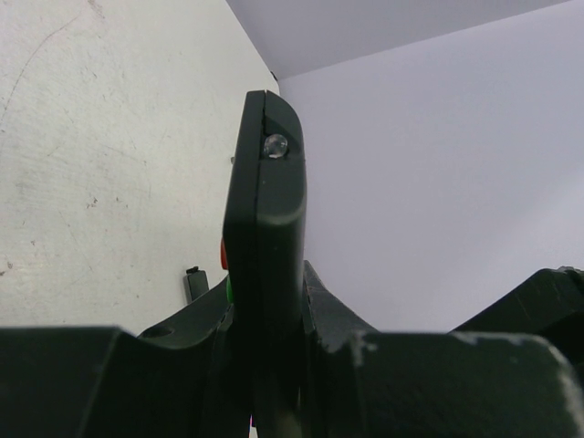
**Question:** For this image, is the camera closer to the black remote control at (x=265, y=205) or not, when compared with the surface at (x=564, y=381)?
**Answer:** no

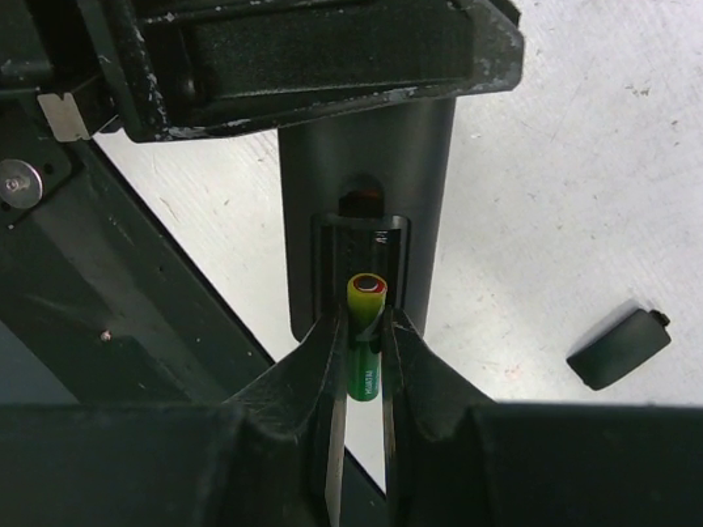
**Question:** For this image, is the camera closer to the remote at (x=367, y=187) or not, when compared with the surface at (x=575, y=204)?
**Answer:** yes

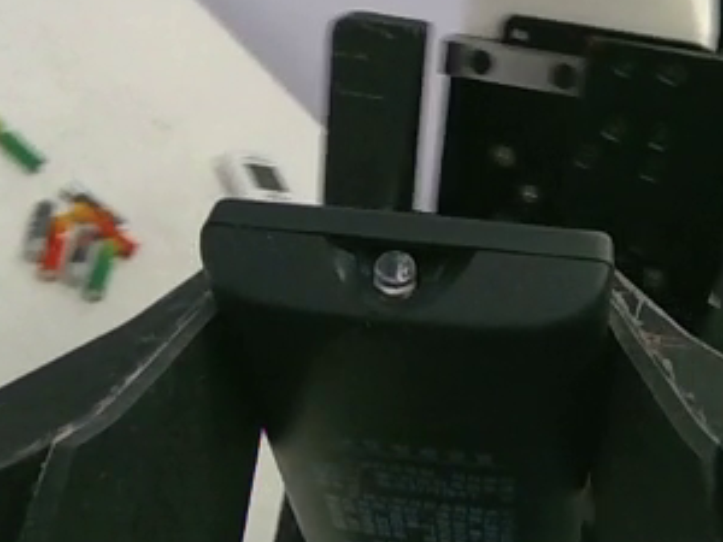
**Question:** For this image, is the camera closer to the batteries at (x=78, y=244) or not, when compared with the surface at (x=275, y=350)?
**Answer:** no

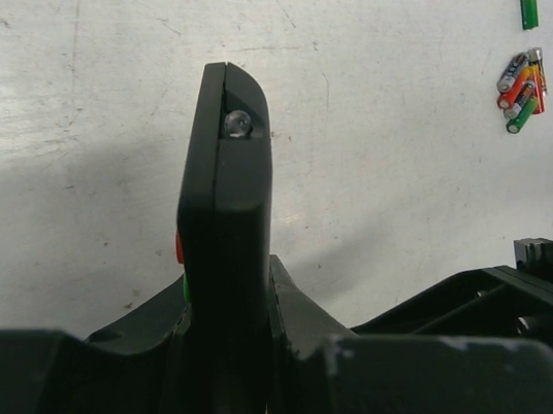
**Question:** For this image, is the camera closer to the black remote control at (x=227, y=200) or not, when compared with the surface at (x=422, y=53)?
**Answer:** yes

